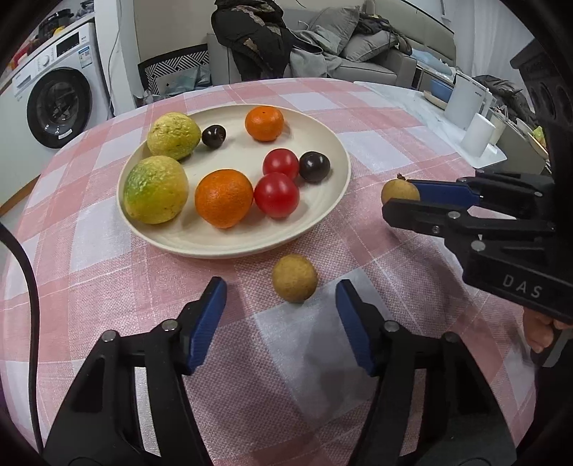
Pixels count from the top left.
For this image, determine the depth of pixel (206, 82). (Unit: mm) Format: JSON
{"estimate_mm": 1319}
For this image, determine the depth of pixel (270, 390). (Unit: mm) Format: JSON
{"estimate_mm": 91}
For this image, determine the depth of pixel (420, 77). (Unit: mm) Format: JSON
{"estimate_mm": 884}
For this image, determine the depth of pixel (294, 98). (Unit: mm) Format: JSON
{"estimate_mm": 313}
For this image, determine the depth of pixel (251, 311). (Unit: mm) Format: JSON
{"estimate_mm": 119}
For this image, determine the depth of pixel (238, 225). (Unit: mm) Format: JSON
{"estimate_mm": 151}
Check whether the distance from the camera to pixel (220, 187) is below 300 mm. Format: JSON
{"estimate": true}
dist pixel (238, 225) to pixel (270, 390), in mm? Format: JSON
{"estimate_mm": 108}
